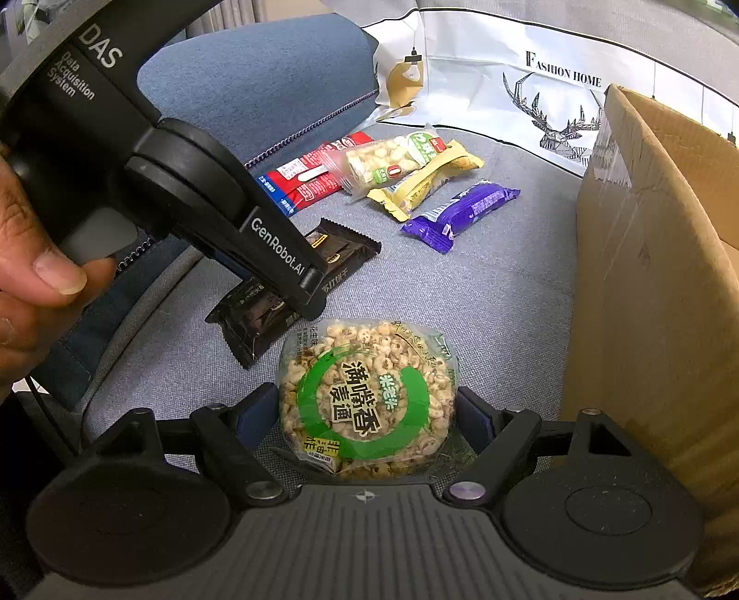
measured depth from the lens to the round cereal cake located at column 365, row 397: 11.6 centimeters
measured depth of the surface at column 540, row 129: 41.1 centimeters
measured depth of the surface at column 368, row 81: 43.0 centimeters
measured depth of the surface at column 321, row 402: 11.7 centimeters
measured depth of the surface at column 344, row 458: 11.0 centimeters
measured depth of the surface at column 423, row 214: 25.4 centimeters
